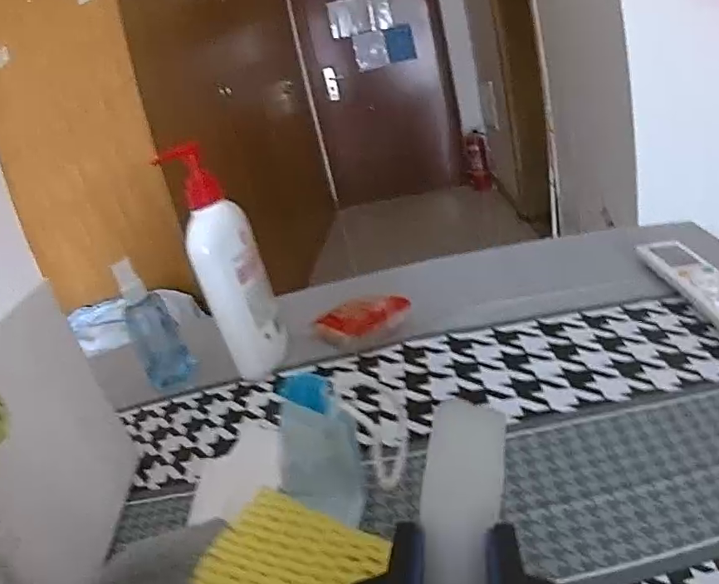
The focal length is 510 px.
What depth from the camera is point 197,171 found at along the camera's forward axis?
0.37 metres

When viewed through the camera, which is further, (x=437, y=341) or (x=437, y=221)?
(x=437, y=221)

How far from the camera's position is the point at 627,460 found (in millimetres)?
231

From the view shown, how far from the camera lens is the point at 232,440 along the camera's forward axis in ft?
1.15

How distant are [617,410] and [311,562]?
0.649ft

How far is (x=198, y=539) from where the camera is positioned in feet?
0.65

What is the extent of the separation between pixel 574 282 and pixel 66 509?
0.43m

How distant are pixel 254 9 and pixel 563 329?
2817mm

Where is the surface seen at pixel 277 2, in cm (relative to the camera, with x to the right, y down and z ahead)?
(-63.9, -202.1, 307.9)

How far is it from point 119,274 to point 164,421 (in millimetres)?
136

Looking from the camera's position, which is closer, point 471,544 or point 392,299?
point 471,544

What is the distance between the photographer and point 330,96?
11.879 ft

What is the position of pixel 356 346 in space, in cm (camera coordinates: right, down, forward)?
(-0.2, 4.4, 41.0)

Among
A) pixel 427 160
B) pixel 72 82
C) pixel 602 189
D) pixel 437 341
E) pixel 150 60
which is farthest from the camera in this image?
pixel 427 160

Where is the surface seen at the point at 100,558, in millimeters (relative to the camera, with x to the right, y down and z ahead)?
(-176, 156, 265)

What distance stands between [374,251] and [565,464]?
2.67 metres

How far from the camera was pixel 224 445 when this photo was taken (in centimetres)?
34.7

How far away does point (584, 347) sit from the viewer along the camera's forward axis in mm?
335

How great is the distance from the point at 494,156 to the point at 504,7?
1242mm

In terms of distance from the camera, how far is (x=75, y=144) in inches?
52.86

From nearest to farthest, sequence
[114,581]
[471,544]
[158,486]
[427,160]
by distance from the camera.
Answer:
[471,544] → [114,581] → [158,486] → [427,160]

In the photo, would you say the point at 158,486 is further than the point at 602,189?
No

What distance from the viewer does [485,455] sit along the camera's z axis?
0.14 meters
